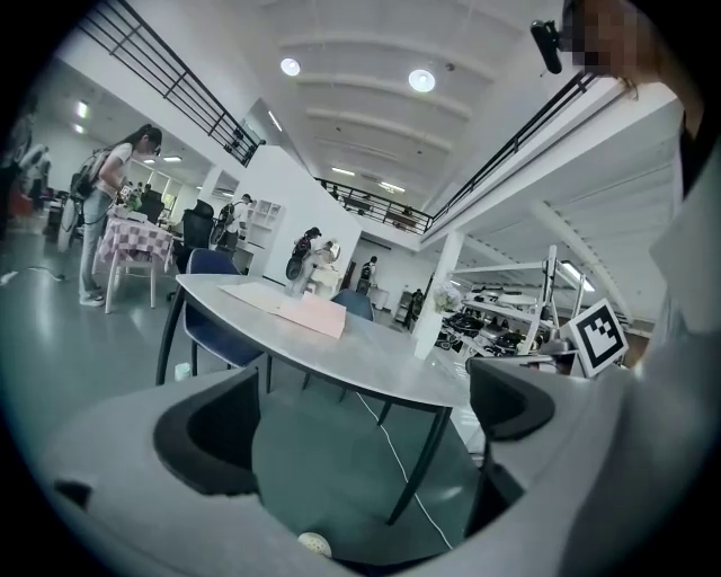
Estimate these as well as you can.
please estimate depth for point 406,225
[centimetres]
About 547.6 cm.

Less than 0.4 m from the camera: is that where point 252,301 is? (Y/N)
N.

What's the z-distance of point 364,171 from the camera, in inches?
About 292.8 in.

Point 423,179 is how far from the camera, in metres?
About 6.512 m.

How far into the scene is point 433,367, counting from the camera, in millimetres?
About 627 mm.

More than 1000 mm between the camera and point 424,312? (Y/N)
Y.

